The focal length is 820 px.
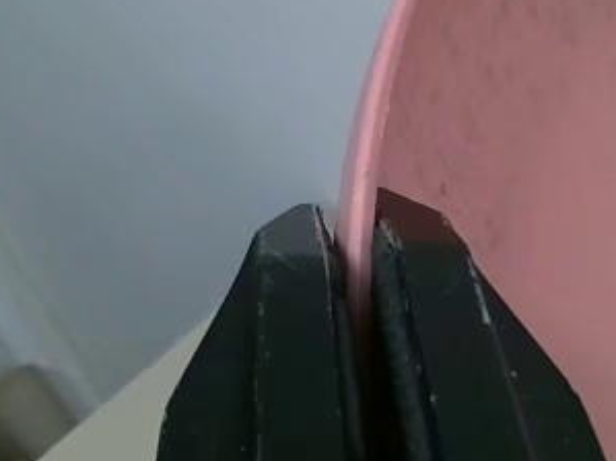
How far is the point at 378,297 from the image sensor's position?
77 millimetres

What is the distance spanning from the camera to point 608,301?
13.7cm

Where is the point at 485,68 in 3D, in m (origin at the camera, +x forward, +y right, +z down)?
(0.126, 0.027, -0.025)

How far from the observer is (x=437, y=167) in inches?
4.61

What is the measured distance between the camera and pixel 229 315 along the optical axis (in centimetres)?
7.2

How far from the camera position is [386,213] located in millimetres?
84

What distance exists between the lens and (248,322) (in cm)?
7.1

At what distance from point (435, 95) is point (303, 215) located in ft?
0.140

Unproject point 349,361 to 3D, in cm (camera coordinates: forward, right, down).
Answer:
(6.9, 0.3, 1.1)

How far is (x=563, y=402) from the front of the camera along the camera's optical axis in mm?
67

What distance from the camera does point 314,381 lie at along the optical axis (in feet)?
0.215

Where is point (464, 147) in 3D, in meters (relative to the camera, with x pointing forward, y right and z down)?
(0.122, 0.023, -0.013)

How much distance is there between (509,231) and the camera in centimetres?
12.7
